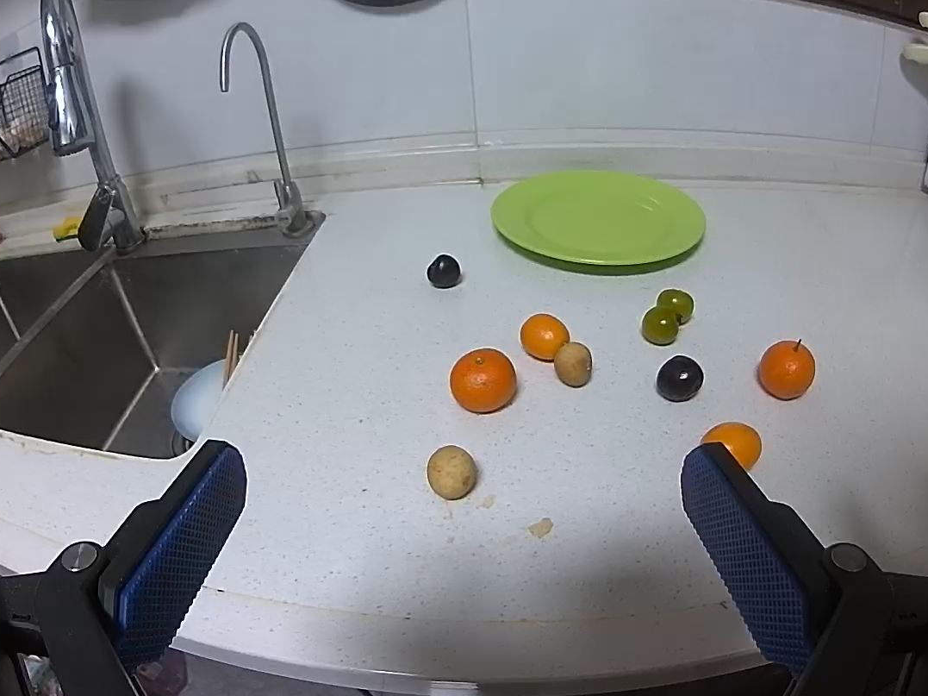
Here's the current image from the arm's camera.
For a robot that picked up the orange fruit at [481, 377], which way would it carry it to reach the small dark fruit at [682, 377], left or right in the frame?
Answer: right
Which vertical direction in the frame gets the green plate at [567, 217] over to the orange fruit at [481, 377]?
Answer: down
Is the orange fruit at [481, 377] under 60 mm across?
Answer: yes
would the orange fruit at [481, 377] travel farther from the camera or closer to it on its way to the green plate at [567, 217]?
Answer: farther
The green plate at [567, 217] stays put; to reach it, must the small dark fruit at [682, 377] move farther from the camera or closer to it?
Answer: farther
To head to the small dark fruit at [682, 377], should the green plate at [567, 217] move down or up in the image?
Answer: down
